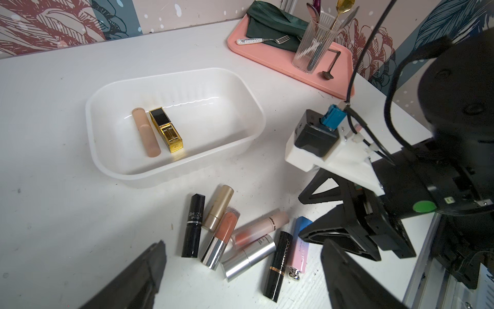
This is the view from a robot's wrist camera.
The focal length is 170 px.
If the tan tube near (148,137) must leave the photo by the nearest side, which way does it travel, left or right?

left

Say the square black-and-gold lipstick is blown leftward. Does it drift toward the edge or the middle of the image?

the edge

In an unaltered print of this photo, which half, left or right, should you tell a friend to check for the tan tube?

left

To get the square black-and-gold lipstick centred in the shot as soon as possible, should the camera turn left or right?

left

